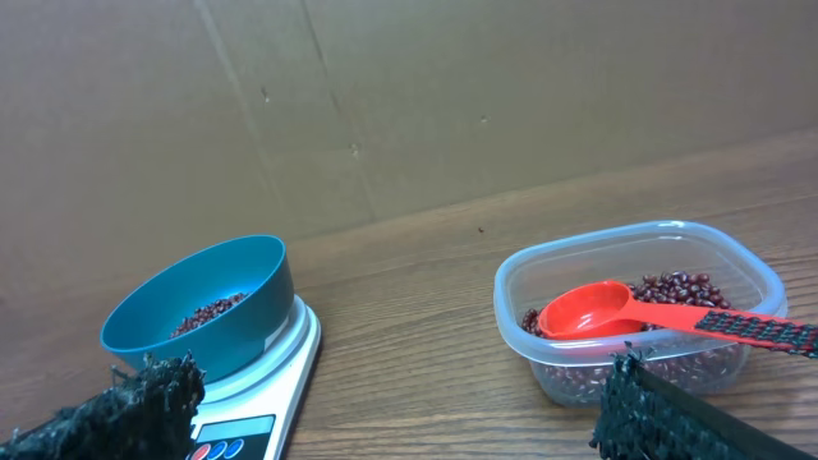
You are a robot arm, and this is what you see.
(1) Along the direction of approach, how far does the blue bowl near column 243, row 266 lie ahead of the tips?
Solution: approximately 32.1 cm
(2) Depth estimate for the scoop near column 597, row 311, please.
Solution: approximately 30.1 cm
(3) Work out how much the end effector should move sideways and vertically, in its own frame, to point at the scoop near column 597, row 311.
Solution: right by 13.9 cm, down by 10.9 cm
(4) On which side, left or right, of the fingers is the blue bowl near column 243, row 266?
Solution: left
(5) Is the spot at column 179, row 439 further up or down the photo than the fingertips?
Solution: down
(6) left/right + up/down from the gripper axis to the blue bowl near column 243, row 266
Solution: left by 17.9 cm, down by 15.4 cm
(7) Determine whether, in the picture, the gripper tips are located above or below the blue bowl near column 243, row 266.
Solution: below
